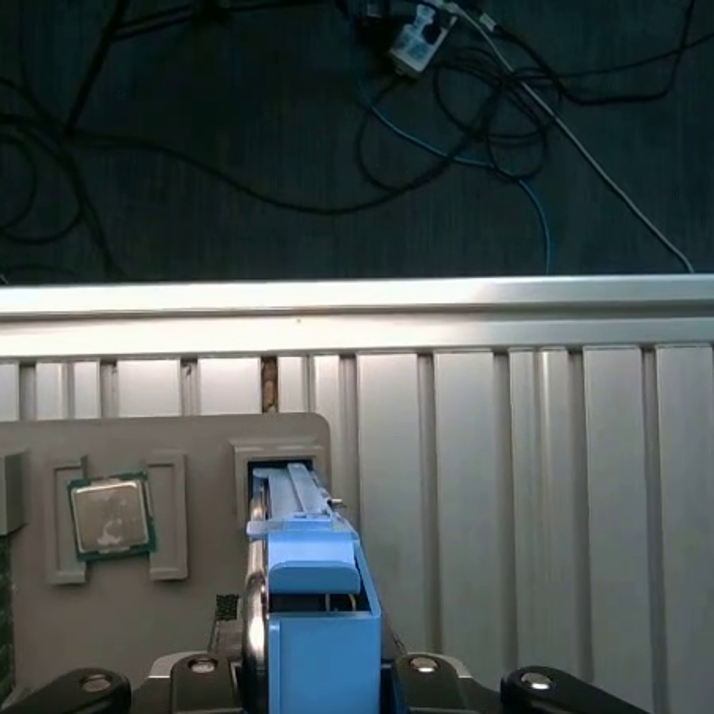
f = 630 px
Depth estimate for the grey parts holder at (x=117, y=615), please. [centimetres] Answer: 29.8 cm
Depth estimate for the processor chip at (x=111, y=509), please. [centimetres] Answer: 28.9 cm
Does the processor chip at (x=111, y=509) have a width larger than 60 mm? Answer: no
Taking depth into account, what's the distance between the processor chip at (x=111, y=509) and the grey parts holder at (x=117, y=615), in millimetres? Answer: 53 mm
